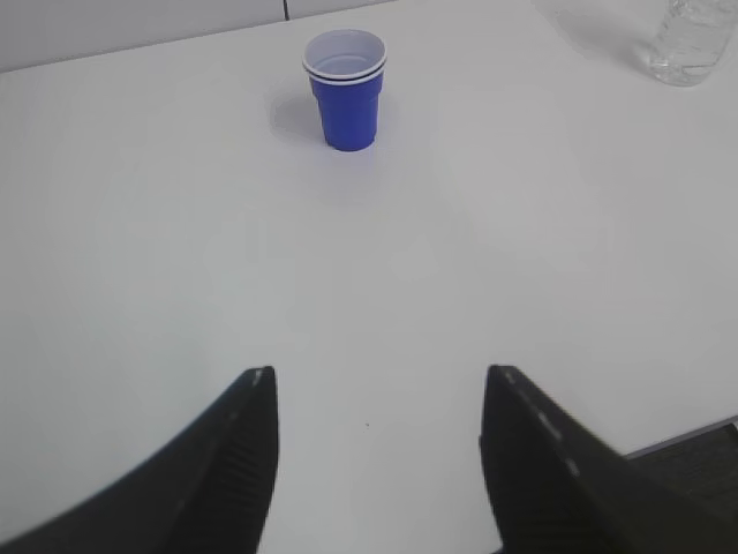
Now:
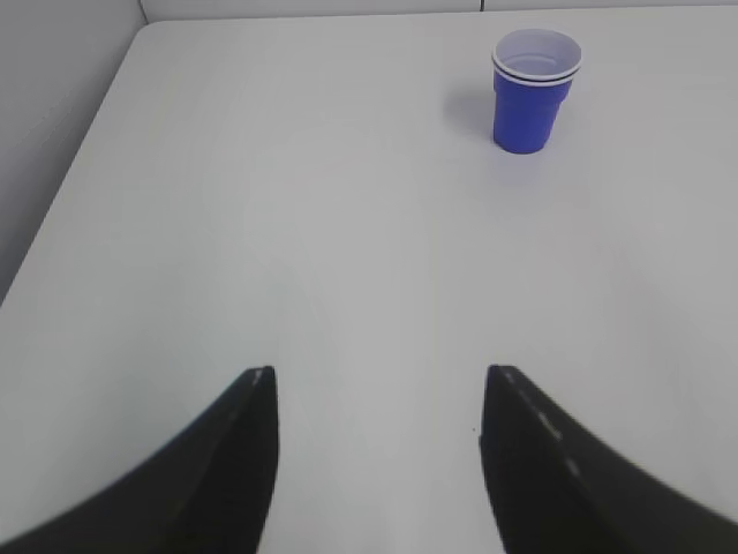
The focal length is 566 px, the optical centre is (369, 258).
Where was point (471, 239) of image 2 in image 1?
[327, 243]
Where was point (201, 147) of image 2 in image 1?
[14, 215]
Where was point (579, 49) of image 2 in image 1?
[381, 42]
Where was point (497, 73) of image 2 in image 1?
[312, 78]
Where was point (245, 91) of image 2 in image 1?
[52, 145]
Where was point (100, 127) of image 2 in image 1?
out of view
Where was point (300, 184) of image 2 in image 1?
[138, 229]
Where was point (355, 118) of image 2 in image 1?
[182, 149]
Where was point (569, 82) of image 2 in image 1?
[380, 75]
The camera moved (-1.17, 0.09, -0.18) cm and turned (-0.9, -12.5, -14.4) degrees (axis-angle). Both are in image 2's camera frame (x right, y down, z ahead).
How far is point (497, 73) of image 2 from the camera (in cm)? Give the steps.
In image 1: (312, 78)
Lens distortion: small
With the camera's turn undone = (312, 78) rotated by (0.9, 12.5, 14.4) degrees = (483, 73)
Shift in x = 483 − 497 = -14 px
Pixels from centre = 483 − 369 = 114 px
Depth = (focal length × move right − pixels from centre × move ahead) ÷ shift = (566 × (-1.17) − 114 × (-0.18)) ÷ (-14) = (-662.22 − (-20.52)) ÷ (-14) = -641.7 ÷ (-14) = 45.8 cm
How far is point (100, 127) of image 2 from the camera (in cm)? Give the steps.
In image 1: out of view, so can't triangulate
Estimated depth ≈ 55.9 cm
